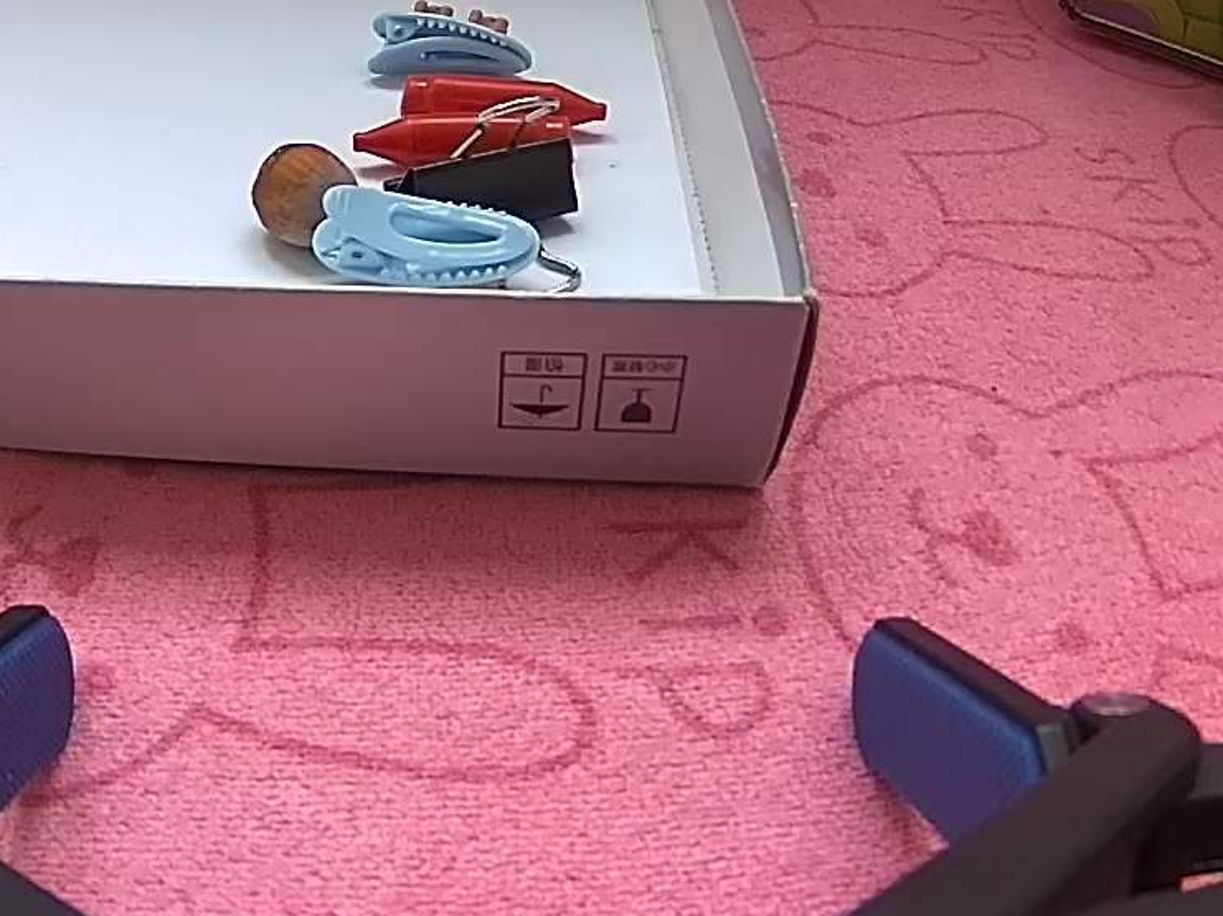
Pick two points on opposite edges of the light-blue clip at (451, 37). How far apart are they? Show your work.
True span ≈ 3.2 cm
Opposite edges: (379, 40), (513, 36)
Span in pixels = √((513 − 379)² + (40 − 36)²) = 134 px
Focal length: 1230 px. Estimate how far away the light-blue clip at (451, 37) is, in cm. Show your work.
Distance = focal length × true span ÷ span in pixels = 1230 × 3.2 ÷ 134 = 29.4 cm
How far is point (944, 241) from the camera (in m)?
0.248
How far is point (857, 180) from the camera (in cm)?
26.7
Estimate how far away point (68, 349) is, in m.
0.174
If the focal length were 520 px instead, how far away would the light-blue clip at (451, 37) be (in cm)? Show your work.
Distance = focal length × true span ÷ span in pixels = 520 × 3.2 ÷ 134 = 12.4 cm
